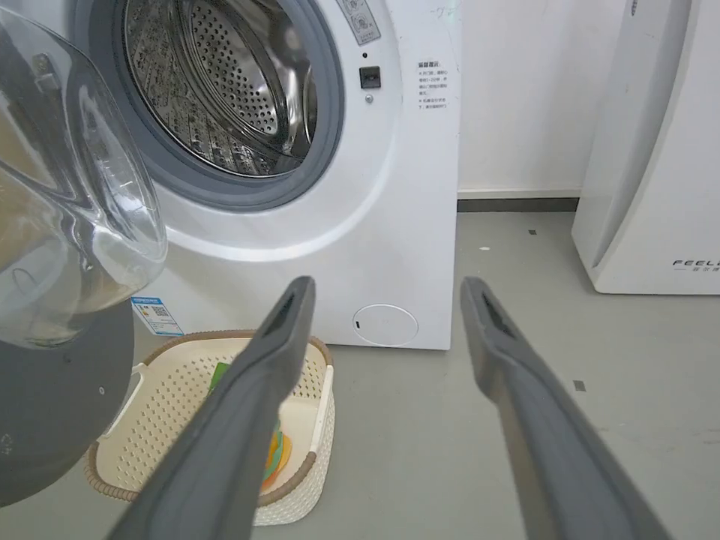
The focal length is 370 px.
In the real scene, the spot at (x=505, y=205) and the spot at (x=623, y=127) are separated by 414mm, point to point.
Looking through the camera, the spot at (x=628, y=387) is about 580mm away.
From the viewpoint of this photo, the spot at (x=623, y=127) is 584mm away.
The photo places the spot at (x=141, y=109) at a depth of 536mm.
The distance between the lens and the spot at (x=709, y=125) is 468mm.
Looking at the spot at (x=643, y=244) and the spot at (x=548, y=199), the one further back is the spot at (x=548, y=199).
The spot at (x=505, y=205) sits 992mm from the camera.
